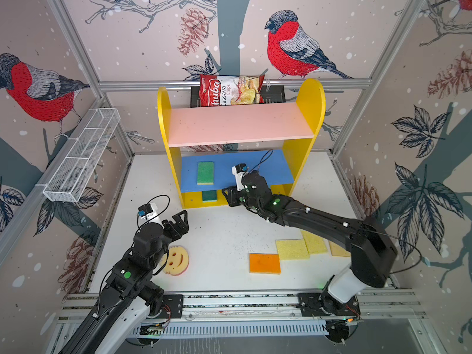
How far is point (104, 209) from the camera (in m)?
1.030
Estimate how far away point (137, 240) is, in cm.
52.4
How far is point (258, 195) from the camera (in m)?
0.636
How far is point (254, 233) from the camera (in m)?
0.922
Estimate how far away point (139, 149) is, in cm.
125.6
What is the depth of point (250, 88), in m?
0.872
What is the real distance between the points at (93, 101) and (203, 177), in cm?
59.0
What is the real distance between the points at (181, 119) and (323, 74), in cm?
65.7
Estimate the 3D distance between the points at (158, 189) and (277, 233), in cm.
60.1
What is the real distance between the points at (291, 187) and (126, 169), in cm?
90.5
